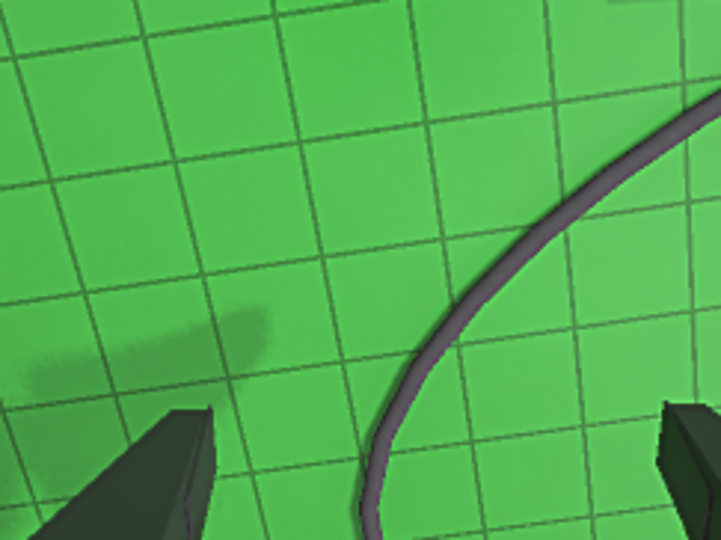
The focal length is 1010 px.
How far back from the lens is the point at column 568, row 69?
Approx. 23.3 centimeters.
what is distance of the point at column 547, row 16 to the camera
Approx. 22.8 centimeters.
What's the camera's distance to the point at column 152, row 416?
Approx. 27.4 centimeters.
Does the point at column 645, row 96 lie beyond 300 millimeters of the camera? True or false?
False.
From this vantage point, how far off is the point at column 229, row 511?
Approx. 28.7 centimeters.
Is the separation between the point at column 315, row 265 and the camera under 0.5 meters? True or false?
True.
